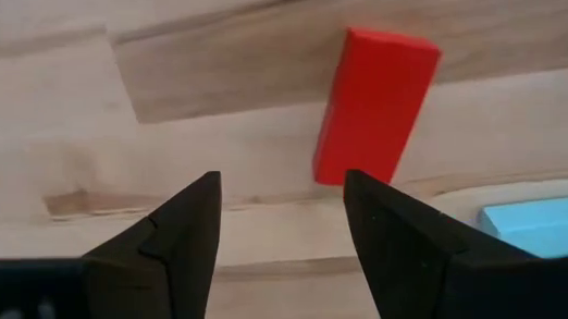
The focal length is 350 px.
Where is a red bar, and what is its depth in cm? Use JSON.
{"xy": [374, 105], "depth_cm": 13.8}
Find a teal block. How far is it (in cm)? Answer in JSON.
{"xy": [541, 221], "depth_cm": 15.2}
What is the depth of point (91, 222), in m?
0.187
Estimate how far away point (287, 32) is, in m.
0.136
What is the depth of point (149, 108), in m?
0.154
